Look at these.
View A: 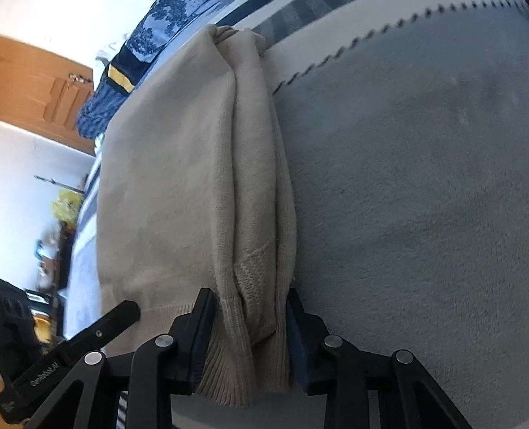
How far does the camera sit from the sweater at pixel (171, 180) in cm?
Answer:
roughly 16.7 centimetres
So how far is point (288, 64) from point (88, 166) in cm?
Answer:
roughly 274.0 centimetres
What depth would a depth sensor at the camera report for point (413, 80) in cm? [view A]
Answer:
roughly 9.8 centimetres
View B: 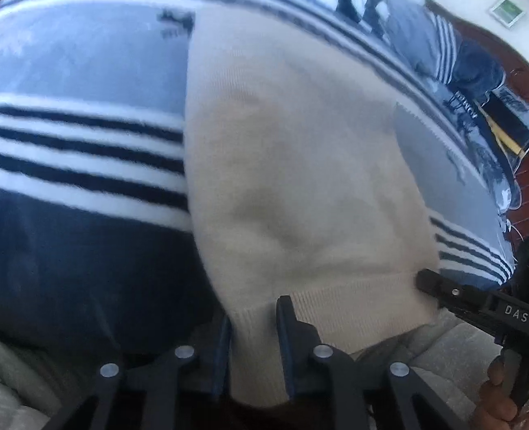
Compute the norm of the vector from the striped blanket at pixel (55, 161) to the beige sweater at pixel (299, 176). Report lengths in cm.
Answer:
roughly 18.0 centimetres
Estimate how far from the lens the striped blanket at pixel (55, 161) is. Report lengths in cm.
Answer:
roughly 13.1 centimetres
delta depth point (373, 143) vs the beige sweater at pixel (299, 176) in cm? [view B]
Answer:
roughly 6.5 centimetres
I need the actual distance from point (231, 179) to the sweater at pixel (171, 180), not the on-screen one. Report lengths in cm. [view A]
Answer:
roughly 6.4 centimetres
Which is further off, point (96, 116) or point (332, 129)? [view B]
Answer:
point (332, 129)
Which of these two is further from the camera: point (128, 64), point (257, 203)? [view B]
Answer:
point (128, 64)
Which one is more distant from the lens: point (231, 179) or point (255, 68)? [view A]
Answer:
point (255, 68)
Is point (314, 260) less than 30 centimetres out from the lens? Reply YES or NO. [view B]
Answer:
YES
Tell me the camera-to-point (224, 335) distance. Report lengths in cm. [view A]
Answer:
roughly 10.5 centimetres
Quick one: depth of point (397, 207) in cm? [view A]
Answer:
roughly 9.1 centimetres
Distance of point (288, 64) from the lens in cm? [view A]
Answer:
roughly 16.5 centimetres
